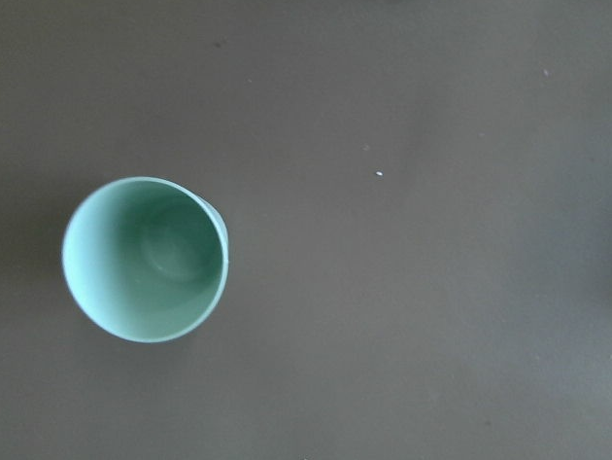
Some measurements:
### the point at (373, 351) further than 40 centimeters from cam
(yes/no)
no

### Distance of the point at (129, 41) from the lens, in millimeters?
Close to 276 millimeters.

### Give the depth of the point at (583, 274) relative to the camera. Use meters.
It's 0.308 meters away.

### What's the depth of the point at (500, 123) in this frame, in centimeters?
Its depth is about 29.3 centimeters.

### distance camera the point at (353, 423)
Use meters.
I'd say 0.313 meters.

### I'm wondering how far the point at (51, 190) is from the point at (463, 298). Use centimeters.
It comes to 27.9 centimeters.

